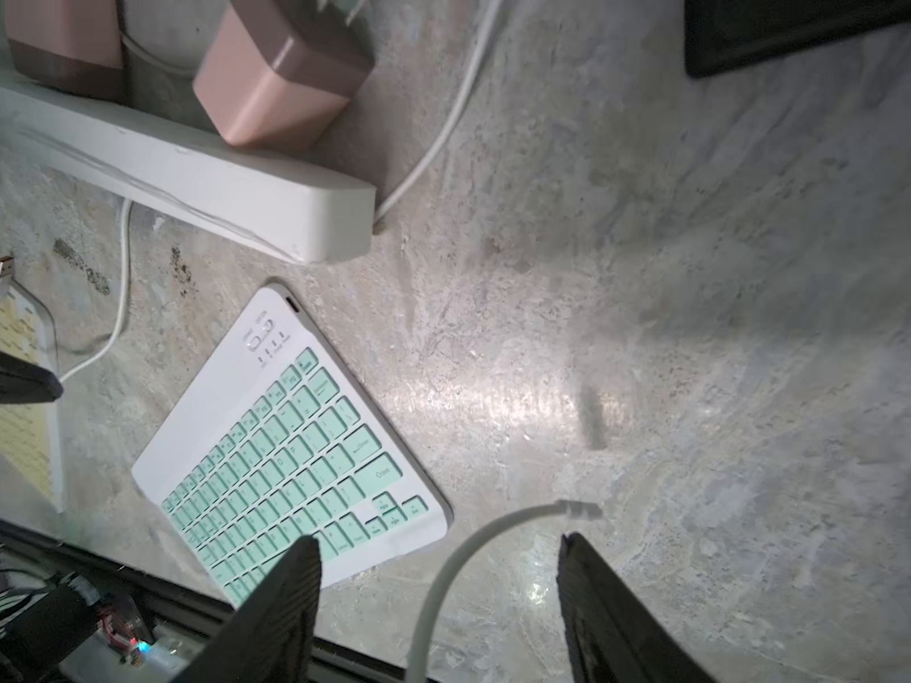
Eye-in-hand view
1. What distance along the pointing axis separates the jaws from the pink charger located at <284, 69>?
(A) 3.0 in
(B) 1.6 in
(A) 3.0 in
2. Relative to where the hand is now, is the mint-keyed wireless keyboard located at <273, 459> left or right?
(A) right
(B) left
(B) left
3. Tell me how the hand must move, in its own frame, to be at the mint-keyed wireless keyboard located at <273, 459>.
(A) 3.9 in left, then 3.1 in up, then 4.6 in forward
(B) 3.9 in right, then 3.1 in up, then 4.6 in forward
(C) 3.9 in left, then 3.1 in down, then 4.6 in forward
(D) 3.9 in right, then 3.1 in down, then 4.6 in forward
(C) 3.9 in left, then 3.1 in down, then 4.6 in forward
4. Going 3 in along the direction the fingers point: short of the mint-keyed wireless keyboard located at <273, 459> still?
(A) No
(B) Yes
(B) Yes
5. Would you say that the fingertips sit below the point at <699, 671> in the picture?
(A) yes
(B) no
(B) no
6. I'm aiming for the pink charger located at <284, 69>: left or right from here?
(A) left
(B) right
(A) left
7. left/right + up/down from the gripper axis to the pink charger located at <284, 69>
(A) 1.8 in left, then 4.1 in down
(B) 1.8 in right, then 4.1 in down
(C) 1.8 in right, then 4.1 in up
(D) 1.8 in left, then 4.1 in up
(D) 1.8 in left, then 4.1 in up
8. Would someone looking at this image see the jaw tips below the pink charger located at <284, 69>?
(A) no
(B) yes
(B) yes
